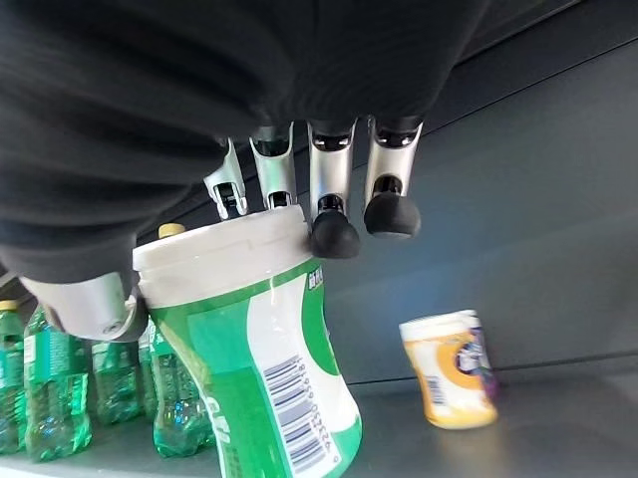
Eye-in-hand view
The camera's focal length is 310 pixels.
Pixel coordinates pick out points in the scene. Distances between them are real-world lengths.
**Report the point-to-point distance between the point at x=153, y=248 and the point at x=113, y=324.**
2.6 centimetres

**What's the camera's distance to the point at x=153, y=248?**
10.5 centimetres

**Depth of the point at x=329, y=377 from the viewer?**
12.7 centimetres

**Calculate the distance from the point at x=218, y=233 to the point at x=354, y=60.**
6.6 centimetres

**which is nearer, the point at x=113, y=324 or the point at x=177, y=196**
the point at x=177, y=196

